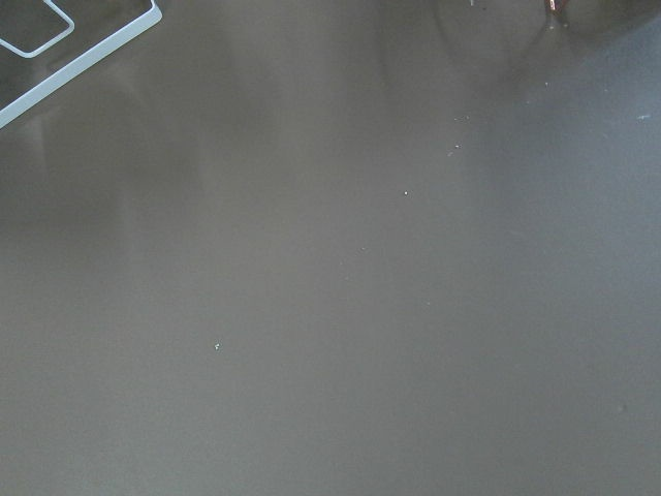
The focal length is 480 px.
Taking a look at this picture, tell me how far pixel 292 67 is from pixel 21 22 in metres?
0.206

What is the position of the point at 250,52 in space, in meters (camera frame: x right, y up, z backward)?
(-0.059, 0.145, -0.351)

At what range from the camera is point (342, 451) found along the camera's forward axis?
1.097 feet

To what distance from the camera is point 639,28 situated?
340 mm

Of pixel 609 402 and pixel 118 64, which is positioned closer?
pixel 609 402

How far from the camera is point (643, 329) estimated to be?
32.9 centimetres

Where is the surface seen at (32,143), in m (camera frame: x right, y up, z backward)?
(-0.221, 0.080, -0.355)

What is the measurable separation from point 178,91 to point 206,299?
15.3 cm

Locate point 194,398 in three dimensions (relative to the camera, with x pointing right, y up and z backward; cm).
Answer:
(-9.7, -10.5, -34.1)

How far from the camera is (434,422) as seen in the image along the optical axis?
0.332 m

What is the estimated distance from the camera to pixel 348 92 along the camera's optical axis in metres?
0.346

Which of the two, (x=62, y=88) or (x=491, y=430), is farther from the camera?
(x=62, y=88)

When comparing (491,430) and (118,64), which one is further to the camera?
(118,64)

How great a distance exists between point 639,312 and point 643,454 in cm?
9.5

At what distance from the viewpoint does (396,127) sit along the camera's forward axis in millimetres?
344

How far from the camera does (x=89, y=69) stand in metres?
0.356

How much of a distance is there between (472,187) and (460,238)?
0.037 m

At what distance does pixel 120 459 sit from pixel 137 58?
0.291 metres

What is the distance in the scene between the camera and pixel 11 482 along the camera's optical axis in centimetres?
34.3

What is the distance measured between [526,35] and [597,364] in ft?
0.774

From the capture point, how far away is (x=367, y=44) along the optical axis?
347 millimetres
